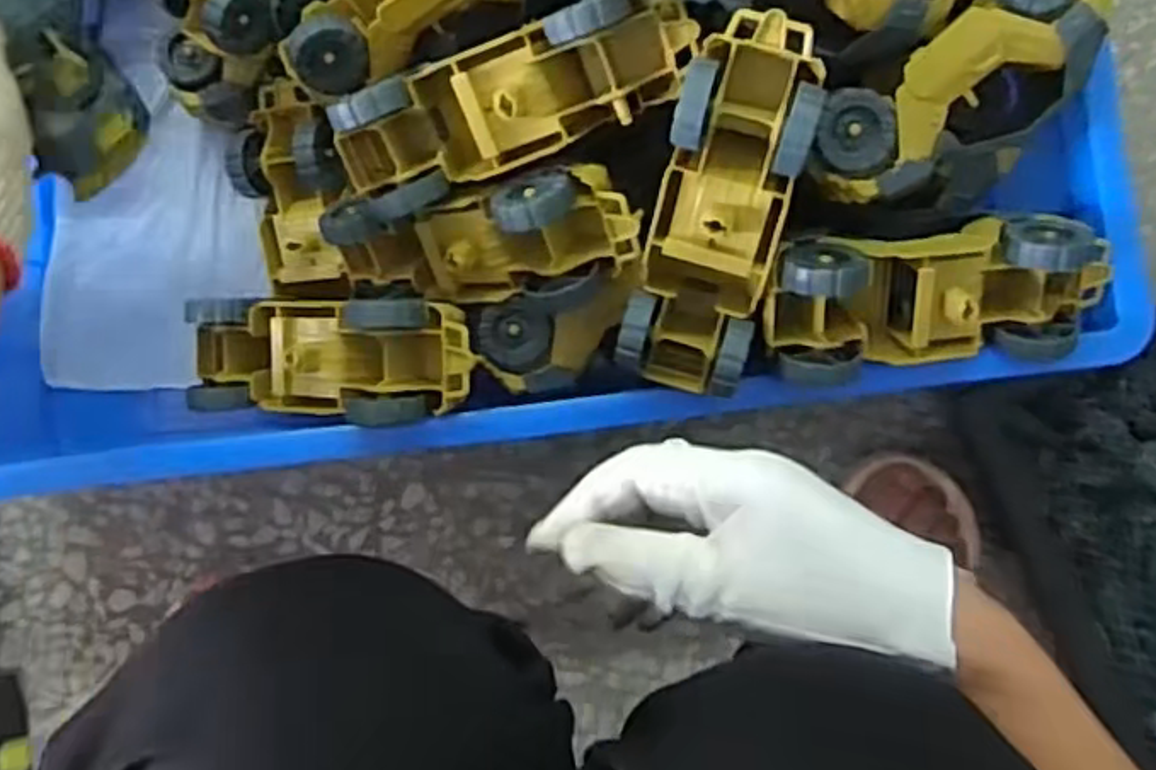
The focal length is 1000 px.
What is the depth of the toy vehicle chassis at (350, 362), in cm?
51.2
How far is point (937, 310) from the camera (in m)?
0.444
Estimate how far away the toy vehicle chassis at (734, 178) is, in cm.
45.7
